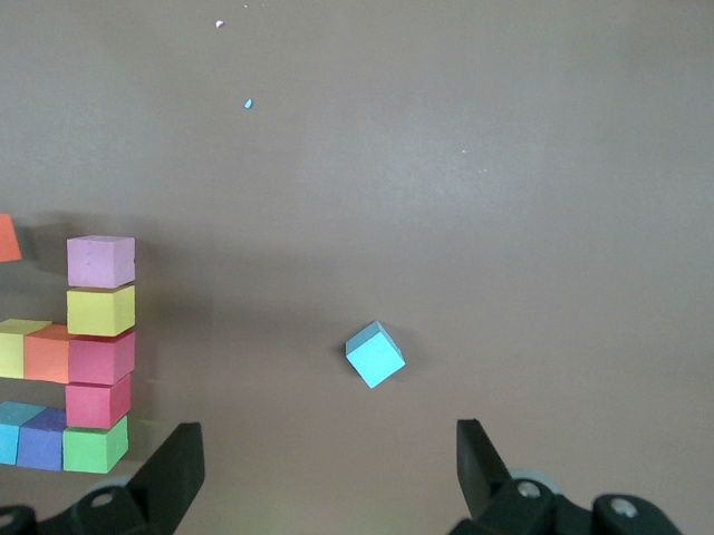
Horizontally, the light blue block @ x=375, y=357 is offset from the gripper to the right.
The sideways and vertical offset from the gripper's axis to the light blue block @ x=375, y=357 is 1.4 inches right and 4.2 inches down.
